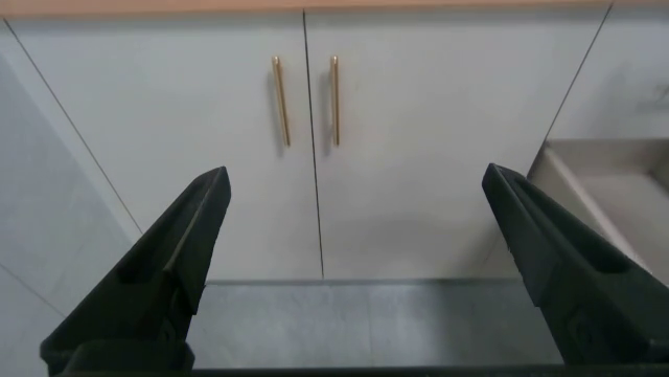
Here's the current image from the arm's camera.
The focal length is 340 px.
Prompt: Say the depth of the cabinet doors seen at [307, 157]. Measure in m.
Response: 0.620m.

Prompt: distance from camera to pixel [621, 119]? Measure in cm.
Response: 58.4cm.

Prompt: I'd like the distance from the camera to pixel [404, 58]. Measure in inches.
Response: 19.3in.

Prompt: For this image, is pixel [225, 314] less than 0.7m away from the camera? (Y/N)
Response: N.

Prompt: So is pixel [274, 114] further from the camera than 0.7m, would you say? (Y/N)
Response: N.

